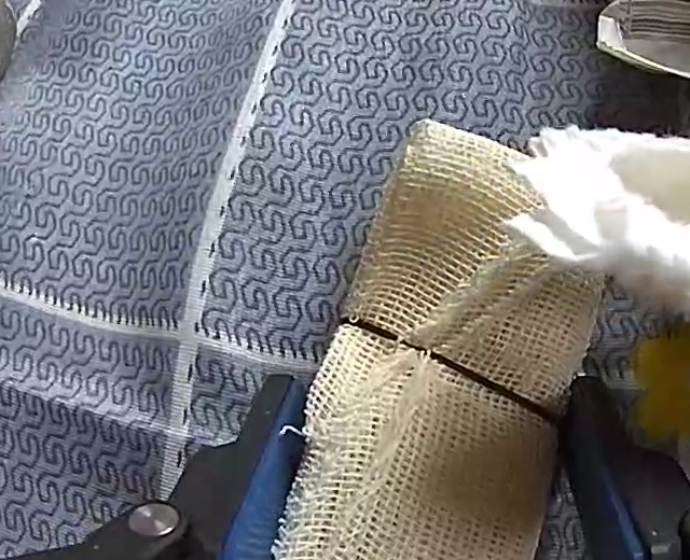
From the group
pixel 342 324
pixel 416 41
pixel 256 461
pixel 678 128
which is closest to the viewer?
pixel 256 461

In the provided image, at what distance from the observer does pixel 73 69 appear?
0.175 m

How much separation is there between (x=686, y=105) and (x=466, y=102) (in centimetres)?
5.4

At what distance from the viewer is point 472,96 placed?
15.1cm

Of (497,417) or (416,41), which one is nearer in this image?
(497,417)

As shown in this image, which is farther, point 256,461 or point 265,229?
point 265,229

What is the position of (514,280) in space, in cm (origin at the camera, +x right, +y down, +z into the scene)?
(2.8, 0.0, 10.6)

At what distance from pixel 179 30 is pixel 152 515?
13.9 cm

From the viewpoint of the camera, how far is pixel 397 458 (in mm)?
98

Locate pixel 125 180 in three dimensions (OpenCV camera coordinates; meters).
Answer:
(-0.055, -0.024, 0.157)

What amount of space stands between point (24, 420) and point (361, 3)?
135 millimetres

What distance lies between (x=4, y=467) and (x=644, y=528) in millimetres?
129

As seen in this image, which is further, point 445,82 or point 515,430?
point 445,82

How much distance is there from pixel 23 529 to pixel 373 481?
8.5 centimetres

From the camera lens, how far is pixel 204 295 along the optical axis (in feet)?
0.465

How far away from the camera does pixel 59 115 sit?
0.168 m

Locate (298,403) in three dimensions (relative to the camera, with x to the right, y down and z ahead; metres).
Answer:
(-0.008, 0.020, 0.109)

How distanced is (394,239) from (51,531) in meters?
0.095

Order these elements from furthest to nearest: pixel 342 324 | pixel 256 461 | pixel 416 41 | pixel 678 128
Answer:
pixel 416 41, pixel 678 128, pixel 342 324, pixel 256 461

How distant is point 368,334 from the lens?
0.367 feet

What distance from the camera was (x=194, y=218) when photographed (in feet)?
0.491

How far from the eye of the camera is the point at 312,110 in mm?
157

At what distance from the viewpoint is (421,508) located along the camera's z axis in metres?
0.095
